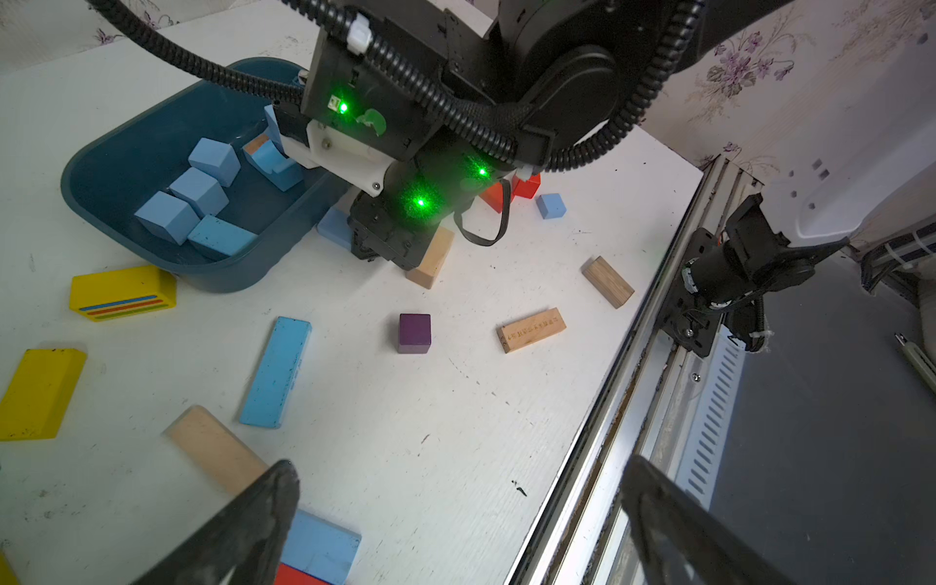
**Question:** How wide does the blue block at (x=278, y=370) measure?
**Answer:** 3.1 centimeters

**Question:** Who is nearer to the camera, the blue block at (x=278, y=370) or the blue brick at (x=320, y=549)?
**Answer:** The blue brick

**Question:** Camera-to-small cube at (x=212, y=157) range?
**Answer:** 33.6 centimeters

